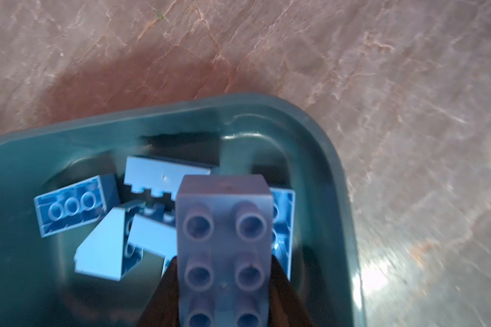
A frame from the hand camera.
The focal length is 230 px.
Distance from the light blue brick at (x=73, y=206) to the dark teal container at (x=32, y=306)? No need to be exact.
Straight line: 3 in.
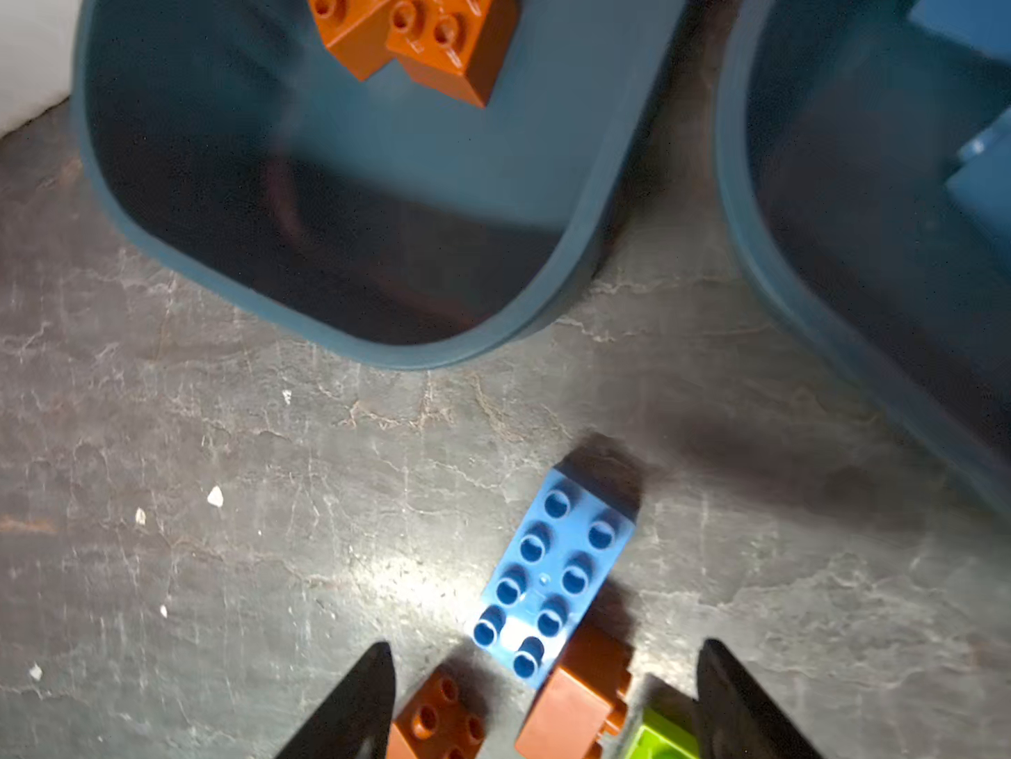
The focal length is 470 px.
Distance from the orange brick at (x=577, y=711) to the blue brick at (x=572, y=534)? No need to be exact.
Straight line: 2 in.
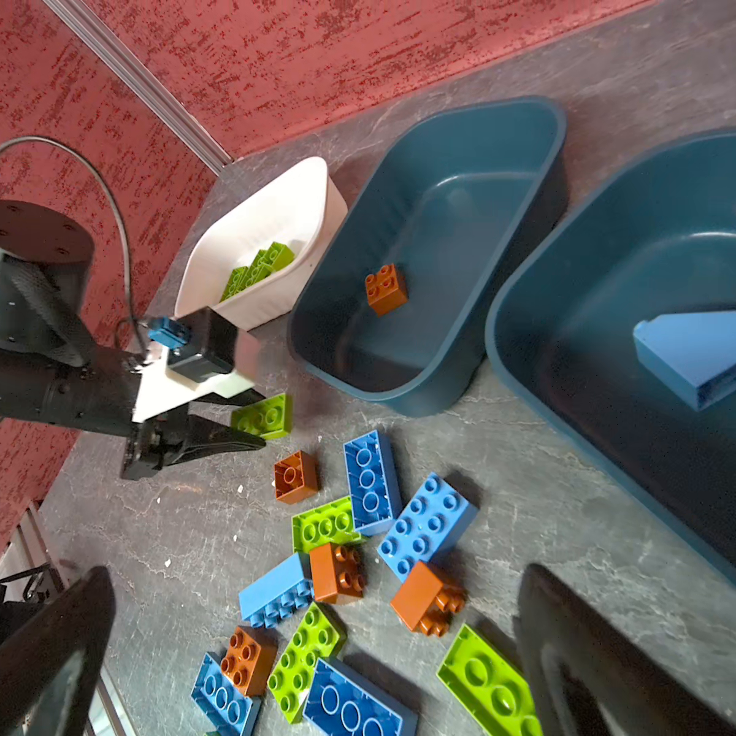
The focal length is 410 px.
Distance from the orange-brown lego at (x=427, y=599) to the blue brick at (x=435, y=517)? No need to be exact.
Straight line: 2 in.
